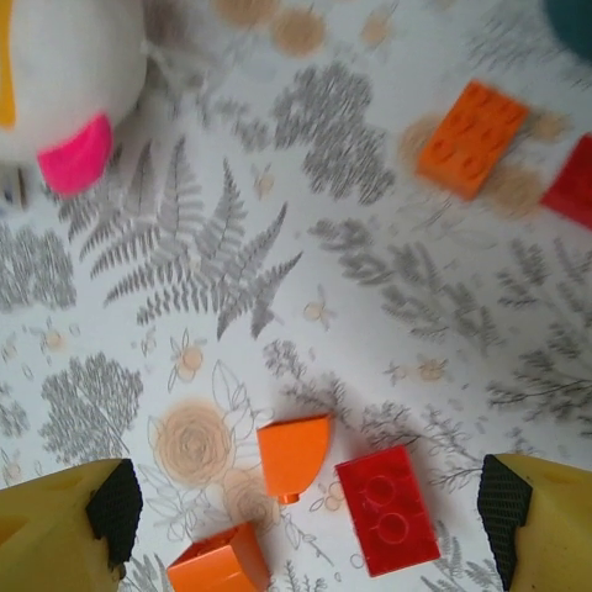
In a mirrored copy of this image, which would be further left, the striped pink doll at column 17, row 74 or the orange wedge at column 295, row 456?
the orange wedge
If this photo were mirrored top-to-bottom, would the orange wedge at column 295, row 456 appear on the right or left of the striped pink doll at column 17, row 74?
right
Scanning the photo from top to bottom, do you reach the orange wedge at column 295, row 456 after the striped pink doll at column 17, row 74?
yes
